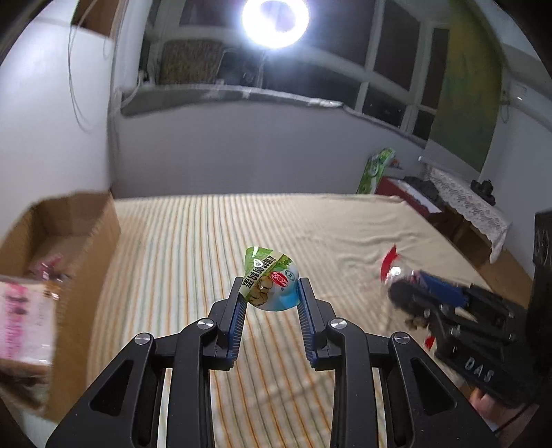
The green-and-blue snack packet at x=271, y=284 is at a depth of 4 inches.
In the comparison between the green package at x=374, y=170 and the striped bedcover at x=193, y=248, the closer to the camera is the striped bedcover.
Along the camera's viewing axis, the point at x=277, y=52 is 42 inches out.
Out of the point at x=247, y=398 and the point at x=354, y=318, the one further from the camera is the point at x=354, y=318.
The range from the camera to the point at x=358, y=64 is 48 inches.
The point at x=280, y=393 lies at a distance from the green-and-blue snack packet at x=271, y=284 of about 4 inches.
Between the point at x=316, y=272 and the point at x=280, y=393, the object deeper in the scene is the point at x=316, y=272.
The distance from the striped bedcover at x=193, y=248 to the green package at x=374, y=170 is 36 inches.
